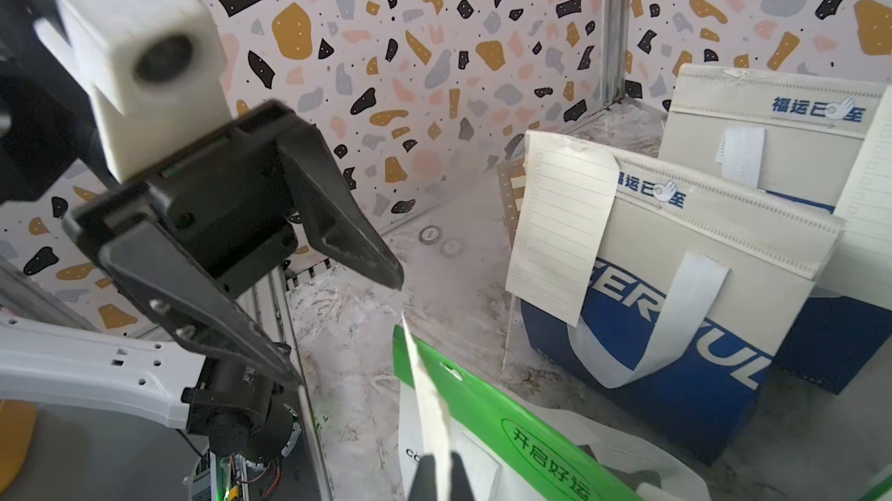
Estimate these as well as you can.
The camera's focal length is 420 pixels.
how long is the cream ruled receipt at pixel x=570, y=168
about 13.6 cm
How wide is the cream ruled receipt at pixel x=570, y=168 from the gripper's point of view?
about 6.8 cm
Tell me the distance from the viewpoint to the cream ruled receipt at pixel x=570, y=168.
about 31.1 cm
